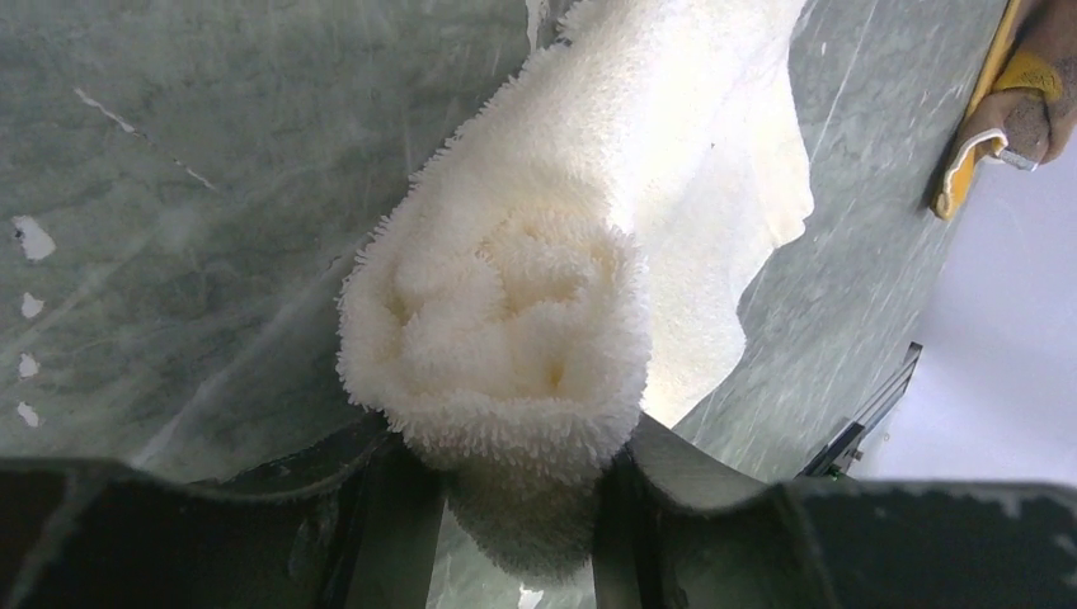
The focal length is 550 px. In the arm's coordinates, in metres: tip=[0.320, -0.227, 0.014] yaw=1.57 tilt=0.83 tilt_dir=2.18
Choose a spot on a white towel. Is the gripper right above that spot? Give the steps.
White towel: pixel (588, 225)
Spot straight below the gripper: (483, 351)
Error right in the image: about 0.004 m
Error up in the image: about 0.046 m
Image right, in the arm's axes = (cos(yaw), sin(yaw)) = (cos(1.57), sin(1.57)) = (0.001, 1.000)
Image up, in the arm's axes = (-sin(yaw), cos(yaw)) = (-1.000, 0.001)
Move = error right * image right + error up * image up = 0.004 * (0.001, 1.000) + 0.046 * (-1.000, 0.001) = (-0.046, 0.004) m
New position = tip + move = (0.320, -0.227) + (-0.046, 0.004) = (0.274, -0.223) m
Distance to move = sqrt((-0.046)^2 + 0.004^2) = 0.046 m
Lined up (within 0.02 m)? 0.046 >= 0.02, so no
